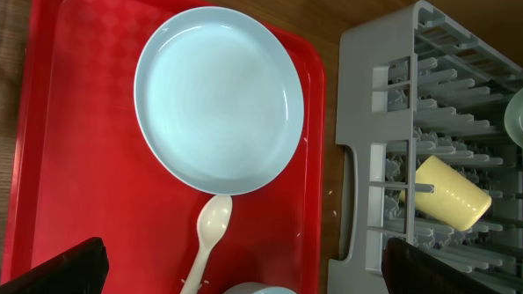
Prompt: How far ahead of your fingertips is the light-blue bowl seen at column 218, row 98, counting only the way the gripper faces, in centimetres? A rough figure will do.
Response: About 22 cm along the axis.

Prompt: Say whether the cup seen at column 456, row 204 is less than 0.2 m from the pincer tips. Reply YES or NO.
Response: NO.

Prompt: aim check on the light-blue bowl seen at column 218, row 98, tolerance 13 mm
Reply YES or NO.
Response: NO.

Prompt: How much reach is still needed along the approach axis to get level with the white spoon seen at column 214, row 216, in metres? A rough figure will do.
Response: Estimated 0.15 m.

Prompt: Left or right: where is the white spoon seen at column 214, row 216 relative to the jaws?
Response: Easy: left.

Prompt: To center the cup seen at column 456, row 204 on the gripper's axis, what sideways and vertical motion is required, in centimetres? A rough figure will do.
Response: Move the gripper 25 cm right and 14 cm down.

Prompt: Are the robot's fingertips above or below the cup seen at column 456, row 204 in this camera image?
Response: The robot's fingertips appear below the cup seen at column 456, row 204 in the camera image.

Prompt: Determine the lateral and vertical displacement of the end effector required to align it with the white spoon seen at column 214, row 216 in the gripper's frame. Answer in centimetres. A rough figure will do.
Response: Move 3 cm left and 11 cm down.

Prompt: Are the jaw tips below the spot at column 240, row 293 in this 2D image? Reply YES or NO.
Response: NO.

